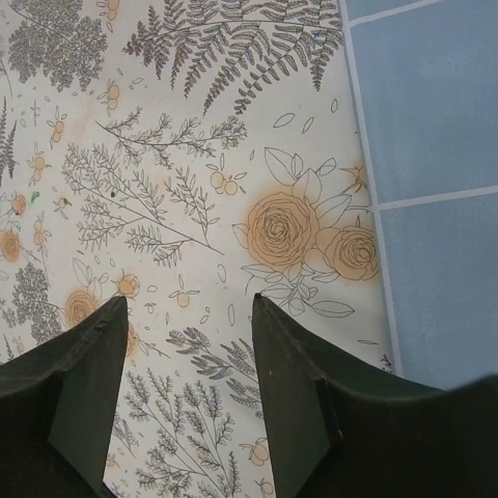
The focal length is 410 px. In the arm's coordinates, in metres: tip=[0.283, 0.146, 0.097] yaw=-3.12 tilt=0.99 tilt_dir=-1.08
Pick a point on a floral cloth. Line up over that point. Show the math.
Floral cloth: pixel (157, 153)
Spot straight below the gripper: (280, 285)
Offset right in the picture ~ -0.083 m
Offset up in the picture ~ 0.080 m
Picture right, in the arm's axes = (cos(yaw), sin(yaw)) = (cos(-3.12), sin(-3.12)) = (-1.000, -0.022)
Picture up, in the arm's axes = (-sin(yaw), cos(yaw)) = (0.022, -1.000)
Move = offset right * picture right + offset up * picture up = -0.083 * (-1.000, -0.022) + 0.080 * (0.022, -1.000) = (0.085, -0.078) m
Goal = tip + move = (0.283, 0.146) + (0.085, -0.078) = (0.368, 0.068) m
Distance to move = sqrt(0.085**2 + (-0.078)**2) = 0.115 m
Lined up before the move (within 0.02 m)? 0.115 >= 0.02, so no
